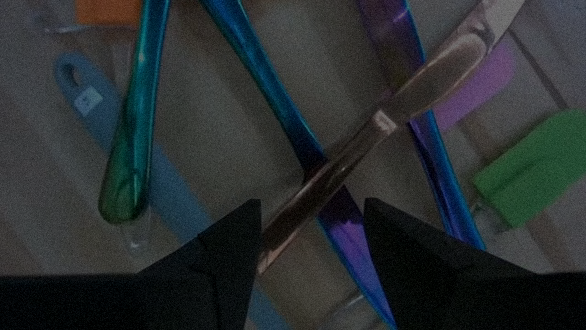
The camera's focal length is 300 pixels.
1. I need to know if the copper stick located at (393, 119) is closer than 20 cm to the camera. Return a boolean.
True
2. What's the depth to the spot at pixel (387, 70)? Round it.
14 cm
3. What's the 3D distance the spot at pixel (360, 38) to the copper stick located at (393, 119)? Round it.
4 cm
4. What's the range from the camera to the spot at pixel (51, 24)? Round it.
15 cm
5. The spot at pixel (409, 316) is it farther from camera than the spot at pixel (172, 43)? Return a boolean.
False
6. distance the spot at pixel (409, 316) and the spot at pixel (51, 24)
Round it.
20 cm
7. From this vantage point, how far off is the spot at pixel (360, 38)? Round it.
14 cm
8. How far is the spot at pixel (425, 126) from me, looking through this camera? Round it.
14 cm
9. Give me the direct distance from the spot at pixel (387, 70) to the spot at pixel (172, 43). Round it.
11 cm
